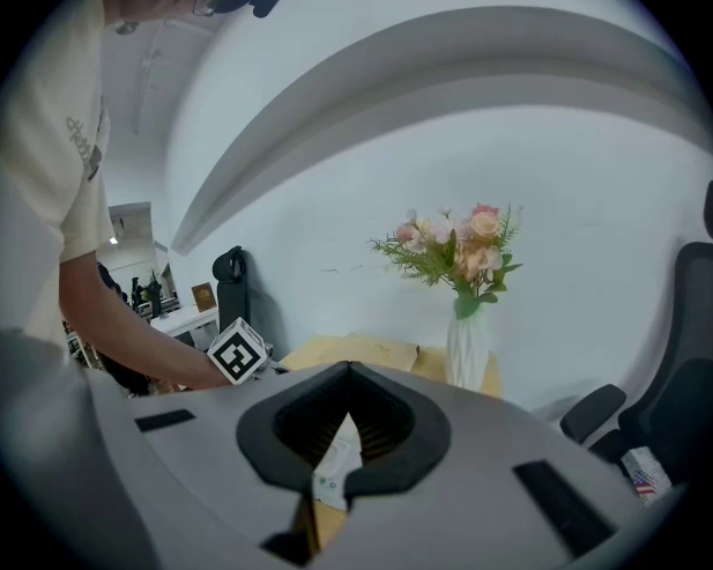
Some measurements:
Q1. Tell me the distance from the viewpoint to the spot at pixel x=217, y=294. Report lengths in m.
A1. Seen from the camera, the spot at pixel x=217, y=294 lies at a depth of 0.894 meters.

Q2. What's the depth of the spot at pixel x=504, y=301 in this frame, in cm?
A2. Seen from the camera, the spot at pixel x=504, y=301 lies at a depth of 33.7 centimeters.

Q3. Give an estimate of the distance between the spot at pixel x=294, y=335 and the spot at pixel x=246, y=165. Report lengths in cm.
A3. In the real scene, the spot at pixel x=294, y=335 and the spot at pixel x=246, y=165 are separated by 79.7 centimeters, point to point.

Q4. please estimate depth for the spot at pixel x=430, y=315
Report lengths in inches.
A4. Measured from the camera, the spot at pixel x=430, y=315 is 17.2 inches away.

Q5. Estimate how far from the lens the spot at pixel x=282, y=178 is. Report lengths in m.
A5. The camera is separated from the spot at pixel x=282, y=178 by 0.552 meters.

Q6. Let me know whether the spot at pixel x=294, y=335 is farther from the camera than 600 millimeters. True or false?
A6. true

